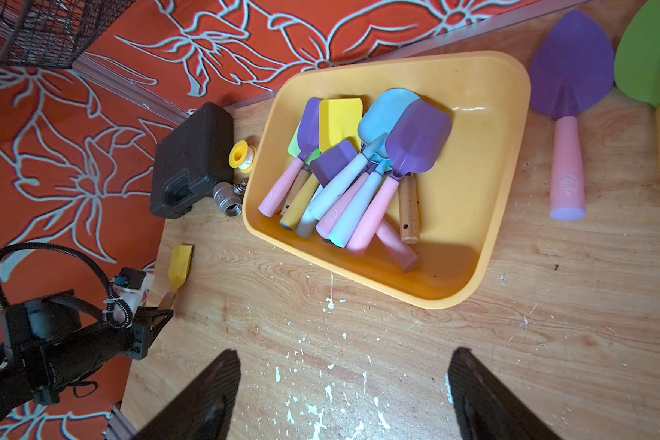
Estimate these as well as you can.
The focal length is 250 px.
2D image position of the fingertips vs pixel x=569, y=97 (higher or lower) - Lower.
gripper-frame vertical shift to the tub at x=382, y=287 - Down 8.8 cm.
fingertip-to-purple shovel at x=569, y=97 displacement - Right 23.4 cm, up 7.7 cm, forward 22.9 cm.
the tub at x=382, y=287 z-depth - 26.1 cm.
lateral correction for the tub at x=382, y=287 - Right.
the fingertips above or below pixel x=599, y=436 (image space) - Above.
